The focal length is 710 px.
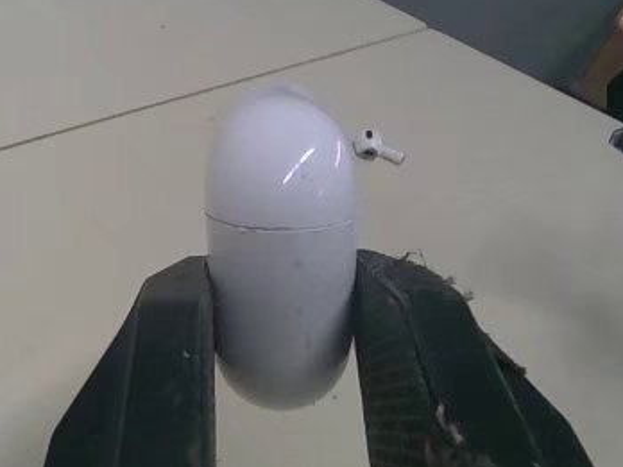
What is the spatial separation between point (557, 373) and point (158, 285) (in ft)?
0.813

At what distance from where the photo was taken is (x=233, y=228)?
3.27 inches

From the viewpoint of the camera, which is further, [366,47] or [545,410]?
[366,47]

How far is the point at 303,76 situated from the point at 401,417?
0.426 metres

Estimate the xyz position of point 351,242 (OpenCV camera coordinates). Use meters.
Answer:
(0.005, 0.001, 0.088)

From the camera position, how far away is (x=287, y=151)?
83 mm

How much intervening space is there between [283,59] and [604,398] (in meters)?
0.302

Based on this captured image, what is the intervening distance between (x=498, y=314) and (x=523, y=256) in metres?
0.060

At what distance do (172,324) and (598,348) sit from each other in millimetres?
287

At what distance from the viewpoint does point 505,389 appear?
0.070 metres

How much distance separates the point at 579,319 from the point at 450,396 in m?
0.289

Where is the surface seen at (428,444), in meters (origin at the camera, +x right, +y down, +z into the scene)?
(0.011, 0.019, 0.067)

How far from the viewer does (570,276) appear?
0.366 m

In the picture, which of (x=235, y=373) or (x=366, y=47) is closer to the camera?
(x=235, y=373)

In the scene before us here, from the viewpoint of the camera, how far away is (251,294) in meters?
0.085

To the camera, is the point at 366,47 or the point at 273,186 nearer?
the point at 273,186

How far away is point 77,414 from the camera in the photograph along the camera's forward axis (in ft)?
0.214

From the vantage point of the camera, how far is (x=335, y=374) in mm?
93

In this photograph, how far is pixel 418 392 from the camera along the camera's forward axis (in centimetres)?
6.9

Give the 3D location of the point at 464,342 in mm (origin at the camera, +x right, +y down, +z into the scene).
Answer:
(15, 11, 74)

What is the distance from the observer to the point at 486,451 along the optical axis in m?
0.064
